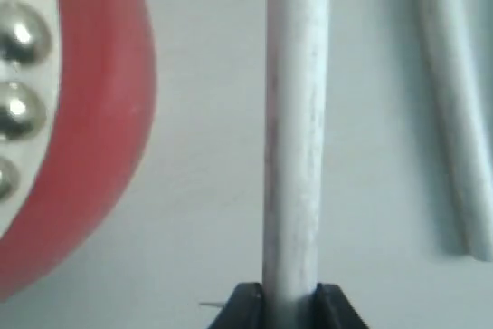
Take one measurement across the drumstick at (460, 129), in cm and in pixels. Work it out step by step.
Physical span ≈ 1.8 cm
Edge pixels: (446, 132), (486, 125)
Span in the image = √((486 - 446)² + (132 - 125)²) = 41 px
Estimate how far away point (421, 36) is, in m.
0.178
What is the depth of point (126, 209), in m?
0.176
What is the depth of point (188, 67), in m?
0.169
